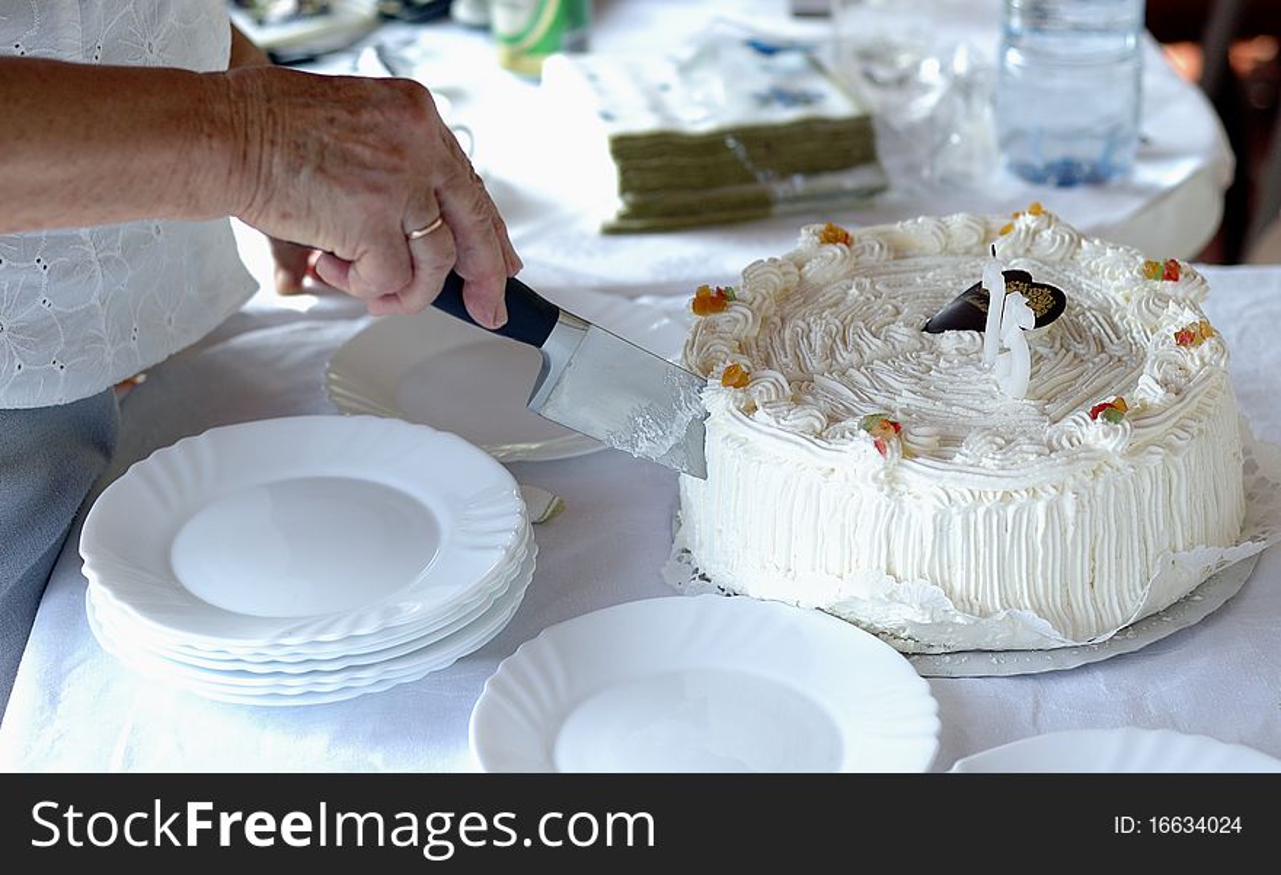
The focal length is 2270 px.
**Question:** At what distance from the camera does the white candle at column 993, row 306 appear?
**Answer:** About 107.7 cm from the camera.

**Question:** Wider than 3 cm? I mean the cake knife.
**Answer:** yes

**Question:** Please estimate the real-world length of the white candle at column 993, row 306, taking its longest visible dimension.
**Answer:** I'd put the white candle at column 993, row 306 at 5.5 cm.

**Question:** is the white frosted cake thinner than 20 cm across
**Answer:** no

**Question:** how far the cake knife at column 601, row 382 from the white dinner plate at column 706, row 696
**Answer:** My estimate is 17.0 cm.

